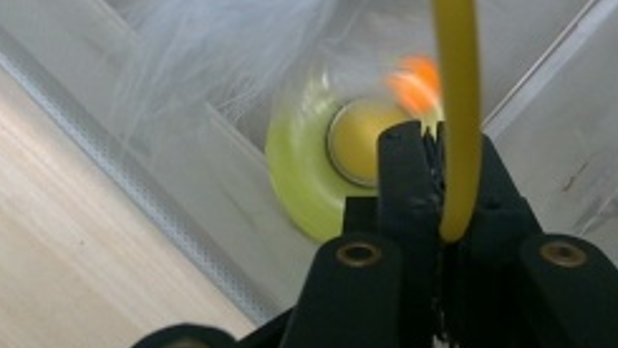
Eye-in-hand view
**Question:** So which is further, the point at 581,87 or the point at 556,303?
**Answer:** The point at 581,87.

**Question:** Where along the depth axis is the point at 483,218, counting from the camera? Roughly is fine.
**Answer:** 3 inches.

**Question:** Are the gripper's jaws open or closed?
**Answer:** Closed, or nearly so

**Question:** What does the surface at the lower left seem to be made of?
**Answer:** Light wood or wood-look laminate

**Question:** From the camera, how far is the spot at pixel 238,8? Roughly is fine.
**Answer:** 12 inches.

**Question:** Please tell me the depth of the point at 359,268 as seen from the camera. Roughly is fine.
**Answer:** 3 inches.

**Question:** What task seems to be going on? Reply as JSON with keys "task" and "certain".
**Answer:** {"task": "gripper reaching toward or handling a yellow-green round item", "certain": false}

